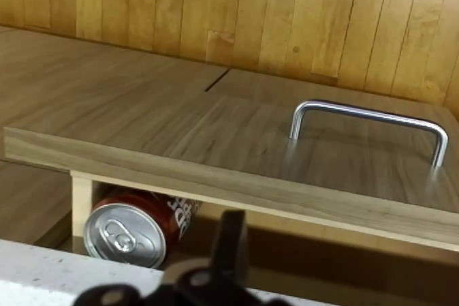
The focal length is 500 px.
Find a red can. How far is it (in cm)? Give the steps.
Position in the image: (138, 221)
Edge pixels: (89, 217), (182, 235)
Apparent span = √((182 − 89)² + (235 − 217)²) = 95 px
Actual span ≈ 5.7 cm
Distance from the camera = focal length × actual span ÷ apparent span = 500 × 5.7 ÷ 95 = 30.0 cm
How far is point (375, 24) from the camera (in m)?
1.009
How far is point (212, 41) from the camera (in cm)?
105.5
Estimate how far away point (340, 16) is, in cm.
101.0
